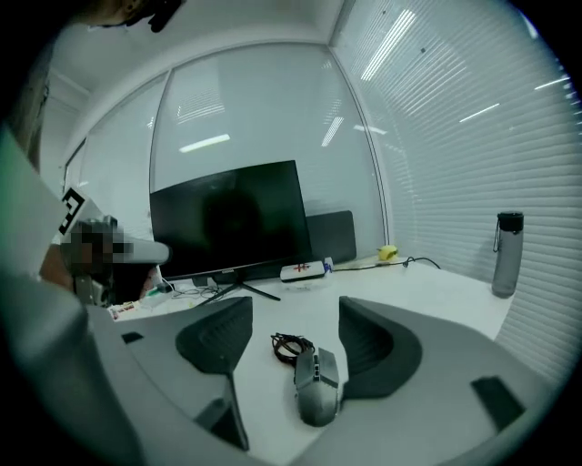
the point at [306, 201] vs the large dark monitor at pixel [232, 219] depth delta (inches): 7.0
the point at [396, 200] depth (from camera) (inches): 23.3
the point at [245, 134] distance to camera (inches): 22.8
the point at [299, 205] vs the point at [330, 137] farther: point at [330, 137]
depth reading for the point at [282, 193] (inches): 18.7
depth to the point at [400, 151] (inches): 18.8
